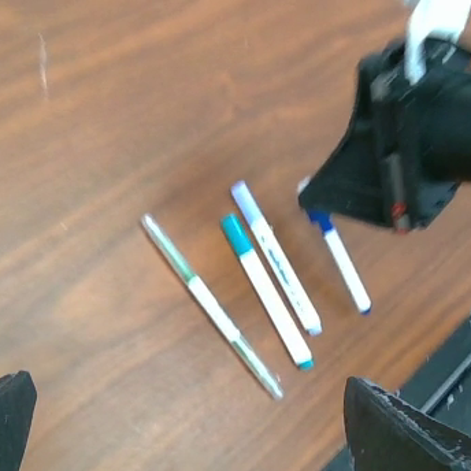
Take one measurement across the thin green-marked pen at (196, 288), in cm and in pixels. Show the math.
True size ≈ 15.7 cm
Opposite edges: (142, 216), (280, 397)
Size in pixels = sqrt((280 - 142)^2 + (397 - 216)^2) = 228 px
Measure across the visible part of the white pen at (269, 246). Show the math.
True size ≈ 12.4 cm
Opposite edges: (235, 184), (317, 333)
Size in pixels = sqrt((317 - 235)^2 + (333 - 184)^2) = 170 px
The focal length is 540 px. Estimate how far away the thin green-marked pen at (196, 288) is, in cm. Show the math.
Distance = focal length * true size / size in pixels = 540 * 15.7 / 228 = 37.2 cm
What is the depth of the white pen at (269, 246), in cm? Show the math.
Distance = focal length * true size / size in pixels = 540 * 12.4 / 170 = 39.4 cm
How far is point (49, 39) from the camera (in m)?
0.362
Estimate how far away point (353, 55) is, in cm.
48.5
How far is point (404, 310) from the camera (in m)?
0.445
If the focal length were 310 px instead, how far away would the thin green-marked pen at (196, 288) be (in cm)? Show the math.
Distance = focal length * true size / size in pixels = 310 * 15.7 / 228 = 21.3 cm
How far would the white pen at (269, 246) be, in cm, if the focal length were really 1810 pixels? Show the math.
Distance = focal length * true size / size in pixels = 1810 * 12.4 / 170 = 132.0 cm
